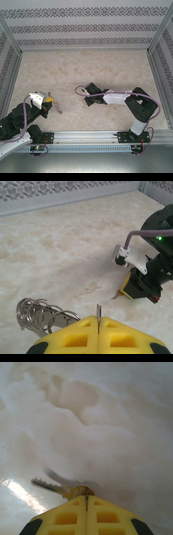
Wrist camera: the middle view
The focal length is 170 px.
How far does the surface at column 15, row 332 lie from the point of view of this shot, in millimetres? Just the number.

340

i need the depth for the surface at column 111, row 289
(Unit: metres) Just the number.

0.425

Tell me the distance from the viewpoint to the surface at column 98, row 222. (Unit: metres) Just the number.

0.634

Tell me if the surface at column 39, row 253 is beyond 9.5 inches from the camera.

yes

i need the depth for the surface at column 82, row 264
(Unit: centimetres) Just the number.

47.8

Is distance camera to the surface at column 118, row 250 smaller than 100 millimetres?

no

